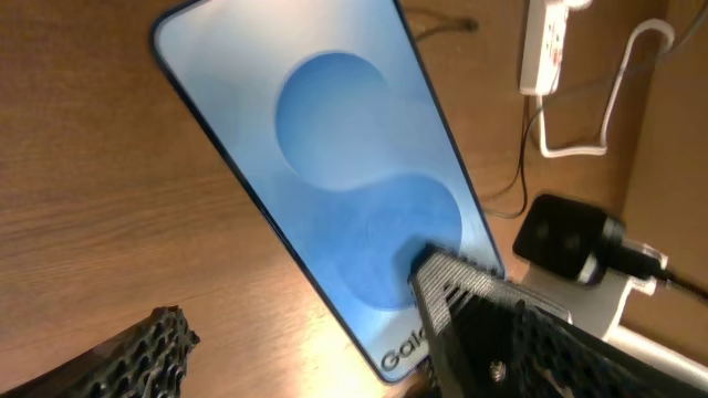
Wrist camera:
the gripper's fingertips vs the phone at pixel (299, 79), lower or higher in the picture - lower
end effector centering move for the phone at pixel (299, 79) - left by 2 cm; up by 6 cm
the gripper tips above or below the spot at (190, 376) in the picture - above
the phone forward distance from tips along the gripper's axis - 4 cm
